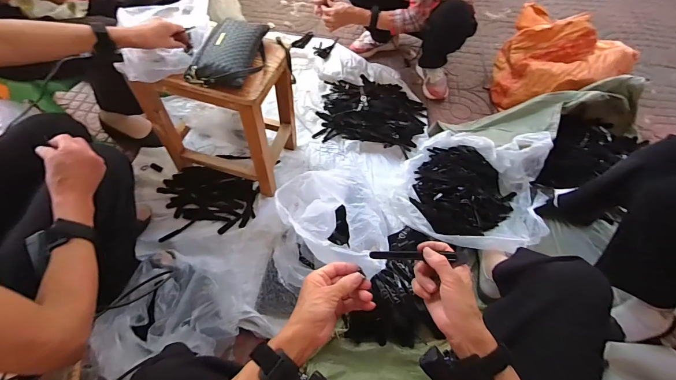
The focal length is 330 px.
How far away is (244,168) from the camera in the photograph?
949 millimetres

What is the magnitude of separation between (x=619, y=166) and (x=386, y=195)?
21.82 inches

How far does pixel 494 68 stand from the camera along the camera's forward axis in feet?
4.087

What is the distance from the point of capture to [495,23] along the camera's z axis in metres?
1.447

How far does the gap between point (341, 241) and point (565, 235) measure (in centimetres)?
65.4

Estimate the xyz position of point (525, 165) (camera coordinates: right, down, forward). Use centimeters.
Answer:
(54.7, -7.2, 95.1)

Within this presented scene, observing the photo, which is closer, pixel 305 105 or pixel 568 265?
pixel 568 265

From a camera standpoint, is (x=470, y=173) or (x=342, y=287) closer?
(x=342, y=287)

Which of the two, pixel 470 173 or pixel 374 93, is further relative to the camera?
pixel 374 93

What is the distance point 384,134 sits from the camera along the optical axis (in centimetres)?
104.8

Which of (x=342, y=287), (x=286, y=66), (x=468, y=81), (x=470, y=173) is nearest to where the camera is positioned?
(x=342, y=287)

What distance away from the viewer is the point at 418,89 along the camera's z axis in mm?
1261

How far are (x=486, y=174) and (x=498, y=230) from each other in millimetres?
171

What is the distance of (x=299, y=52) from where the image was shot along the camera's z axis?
1297 millimetres

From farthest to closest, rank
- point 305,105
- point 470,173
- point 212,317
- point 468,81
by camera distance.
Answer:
point 468,81 → point 305,105 → point 470,173 → point 212,317

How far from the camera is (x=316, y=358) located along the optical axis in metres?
0.730

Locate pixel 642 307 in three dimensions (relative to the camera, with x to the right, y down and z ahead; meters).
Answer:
(0.668, 0.258, 0.715)

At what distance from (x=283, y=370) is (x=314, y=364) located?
0.405 metres

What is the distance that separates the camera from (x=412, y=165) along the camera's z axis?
101.6 cm

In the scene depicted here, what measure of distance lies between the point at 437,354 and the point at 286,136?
0.719 meters

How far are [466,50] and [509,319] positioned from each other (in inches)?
46.34

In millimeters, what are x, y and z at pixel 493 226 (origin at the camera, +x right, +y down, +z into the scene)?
(430, 100, 903)

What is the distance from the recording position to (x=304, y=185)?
0.827m
